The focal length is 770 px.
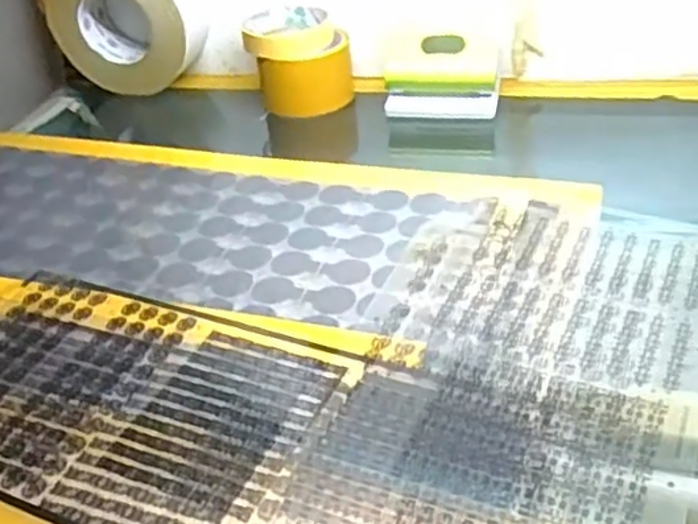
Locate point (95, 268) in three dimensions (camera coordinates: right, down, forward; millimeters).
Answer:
(-179, 5, 542)

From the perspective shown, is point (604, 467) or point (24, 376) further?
point (24, 376)

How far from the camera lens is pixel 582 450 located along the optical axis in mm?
368

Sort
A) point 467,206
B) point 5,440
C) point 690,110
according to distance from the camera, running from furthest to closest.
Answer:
point 690,110
point 467,206
point 5,440

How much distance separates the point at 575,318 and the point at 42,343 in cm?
32.3

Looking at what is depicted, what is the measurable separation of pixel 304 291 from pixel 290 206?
0.11 m

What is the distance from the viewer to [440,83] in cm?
69.3

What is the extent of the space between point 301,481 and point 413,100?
16.69 inches

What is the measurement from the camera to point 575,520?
1.101 feet

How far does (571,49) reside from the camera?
0.72 metres

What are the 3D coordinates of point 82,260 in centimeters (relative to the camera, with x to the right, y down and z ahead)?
(-19.1, -0.1, 55.0)

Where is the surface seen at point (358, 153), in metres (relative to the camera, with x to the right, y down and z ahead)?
(0.009, -0.111, 0.785)

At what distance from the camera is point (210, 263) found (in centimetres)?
52.7

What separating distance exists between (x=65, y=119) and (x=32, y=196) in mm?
214

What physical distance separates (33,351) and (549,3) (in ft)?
1.78

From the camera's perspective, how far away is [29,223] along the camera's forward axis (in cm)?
59.9

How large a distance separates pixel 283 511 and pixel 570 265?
0.25 m

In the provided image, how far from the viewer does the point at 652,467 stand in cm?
35.6

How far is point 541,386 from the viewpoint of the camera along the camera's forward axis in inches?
16.00

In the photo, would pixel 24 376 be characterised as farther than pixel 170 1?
No

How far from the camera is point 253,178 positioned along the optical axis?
24.38 inches

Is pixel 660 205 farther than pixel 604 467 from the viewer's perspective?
Yes

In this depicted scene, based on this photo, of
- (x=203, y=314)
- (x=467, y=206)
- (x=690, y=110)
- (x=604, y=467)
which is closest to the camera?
(x=604, y=467)
